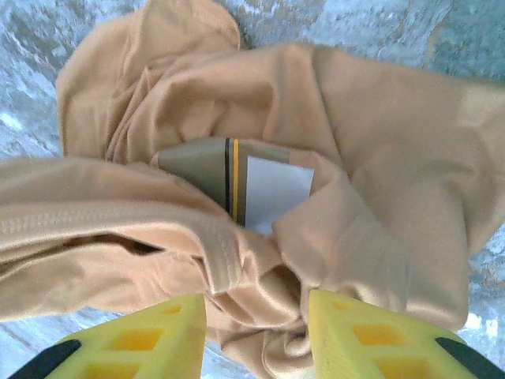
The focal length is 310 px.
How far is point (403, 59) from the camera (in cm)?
17.1
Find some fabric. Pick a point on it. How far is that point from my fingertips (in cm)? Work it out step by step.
Where the fingertips would meet: at (257, 306), depth ≈ 9.3 cm
Fabric: at (388, 137), depth ≈ 17.2 cm
Ahead = object depth - fingertip depth = 17.2 - 9.3 = 7.9 cm
Right of the fingertips ≈ 7.5 cm
Down from the fingertips ≈ -6.5 cm
Straight-line distance = √(ahead² + right² + down²) = √(7.9² + 7.5² + (-6.5)²) = 12.7 cm
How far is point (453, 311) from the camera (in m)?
0.163
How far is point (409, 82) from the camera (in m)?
0.162
